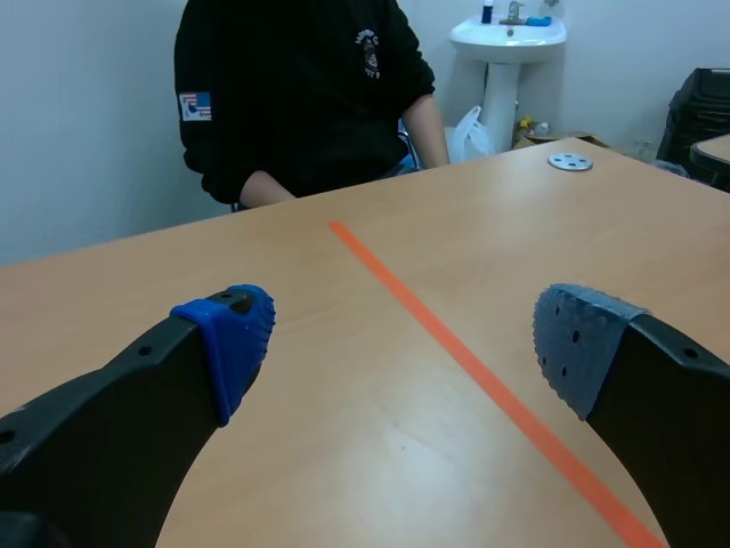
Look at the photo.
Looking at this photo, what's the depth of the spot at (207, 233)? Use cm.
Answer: 74
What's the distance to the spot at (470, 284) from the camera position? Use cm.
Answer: 59
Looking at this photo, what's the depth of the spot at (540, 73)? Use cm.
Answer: 178
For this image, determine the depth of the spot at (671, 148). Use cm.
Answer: 182
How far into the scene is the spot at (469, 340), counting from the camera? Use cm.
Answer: 51
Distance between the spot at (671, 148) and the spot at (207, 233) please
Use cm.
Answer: 191
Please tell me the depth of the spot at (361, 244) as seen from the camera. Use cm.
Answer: 69
